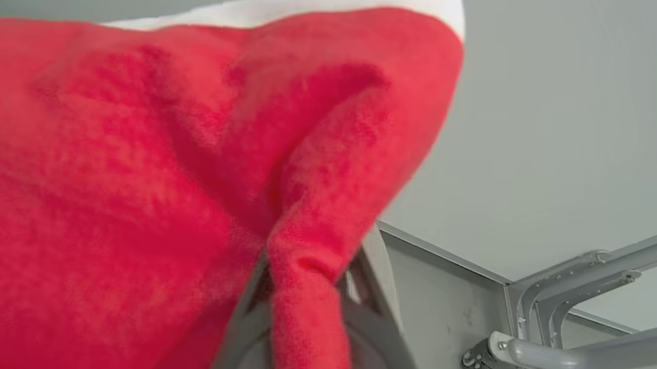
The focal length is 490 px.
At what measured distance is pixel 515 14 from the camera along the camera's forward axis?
1.612ft

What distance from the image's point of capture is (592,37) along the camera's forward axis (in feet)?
1.656

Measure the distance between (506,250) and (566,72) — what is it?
335mm

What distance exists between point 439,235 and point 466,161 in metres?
0.177

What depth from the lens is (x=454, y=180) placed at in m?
0.676

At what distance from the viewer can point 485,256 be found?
795mm

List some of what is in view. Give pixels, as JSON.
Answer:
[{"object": "garment", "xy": [59, 257]}]

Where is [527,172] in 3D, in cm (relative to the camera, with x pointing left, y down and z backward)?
(-26.3, -1.6, -65.4)

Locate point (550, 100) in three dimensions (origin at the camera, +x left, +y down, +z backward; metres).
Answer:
(-0.251, -0.095, -0.564)

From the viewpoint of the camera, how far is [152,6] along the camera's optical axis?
491 mm

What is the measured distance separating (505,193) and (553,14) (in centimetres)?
27.2

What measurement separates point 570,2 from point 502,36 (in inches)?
2.62

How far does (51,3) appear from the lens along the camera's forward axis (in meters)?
0.486

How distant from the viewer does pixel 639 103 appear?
21.81 inches

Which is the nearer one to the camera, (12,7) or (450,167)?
(12,7)

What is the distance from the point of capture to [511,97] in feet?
1.858
